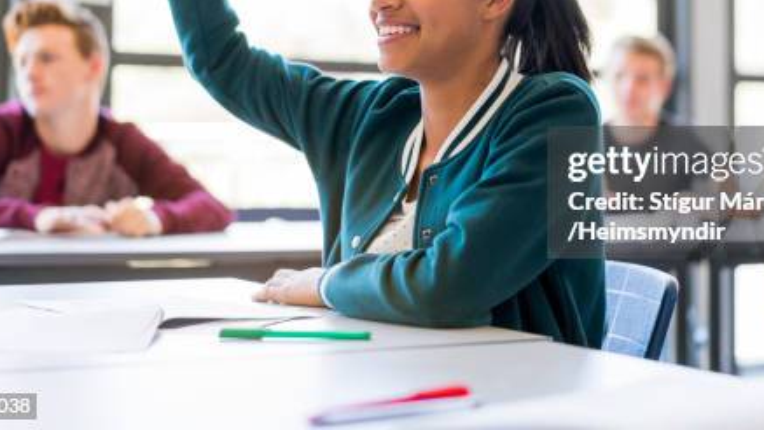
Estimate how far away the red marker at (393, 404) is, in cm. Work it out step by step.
Edges: (309, 419), (473, 393)
Actual size across the line of sight ~ 12.3 cm
Size in the image = sqrt((473 - 309)**2 + (419 - 393)**2) = 166 px
Focal length ~ 1170 px
Depth = focal length * actual size / size in the image = 1170 * 12.3 / 166 = 86.7 cm
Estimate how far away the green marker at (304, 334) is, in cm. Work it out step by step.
Edges: (218, 333), (370, 334)
Actual size across the line of sight ~ 16.8 cm
Size in the image = sqrt((370 - 218)**2 + (334 - 333)**2) = 152 px
Depth = focal length * actual size / size in the image = 1170 * 16.8 / 152 = 129.3 cm
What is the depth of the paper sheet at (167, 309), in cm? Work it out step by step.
Edges: (18, 302), (315, 316)
Actual size across the line of sight ~ 37.2 cm
Size in the image = sqrt((315 - 18)**2 + (316 - 302)**2) = 297 px
Depth = focal length * actual size / size in the image = 1170 * 37.2 / 297 = 146.5 cm
